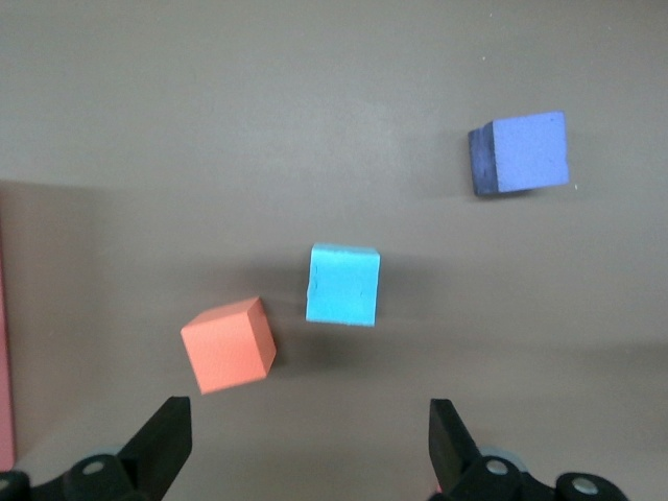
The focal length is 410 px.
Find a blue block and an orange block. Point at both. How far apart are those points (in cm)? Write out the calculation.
Blue block: pixel (341, 292), depth ≈ 34.1 cm
Orange block: pixel (228, 341), depth ≈ 34.3 cm
Offset in the image plane ≈ 10.5 cm
Depth offset = 34.3 - 34.1 = 0.2 cm
Straight-line distance = √(offset in the image plane² + depth offset²) = √(10.5² + 0.2²) = 10.5 cm
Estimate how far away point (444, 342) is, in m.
0.407
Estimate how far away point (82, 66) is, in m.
0.370
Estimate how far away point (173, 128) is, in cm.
37.8
